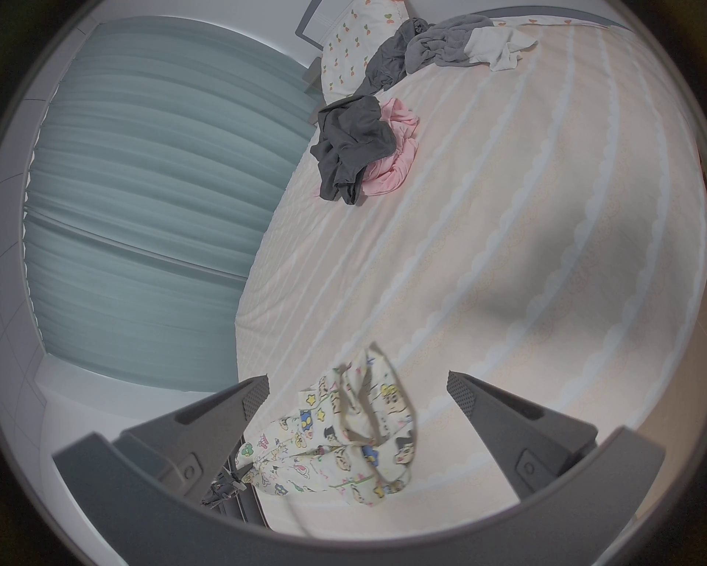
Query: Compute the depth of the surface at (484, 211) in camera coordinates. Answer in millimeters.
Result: It's about 191 mm away.
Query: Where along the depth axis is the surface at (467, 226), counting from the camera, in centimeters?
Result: About 20.6 cm.
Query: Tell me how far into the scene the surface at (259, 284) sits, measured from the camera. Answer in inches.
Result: 37.3 in, roughly.
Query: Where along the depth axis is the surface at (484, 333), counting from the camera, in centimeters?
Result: I'd estimate 16.9 cm.
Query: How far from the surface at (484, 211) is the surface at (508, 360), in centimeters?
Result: Around 16.6 cm, point to point.
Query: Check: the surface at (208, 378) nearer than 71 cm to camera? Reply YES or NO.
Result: NO
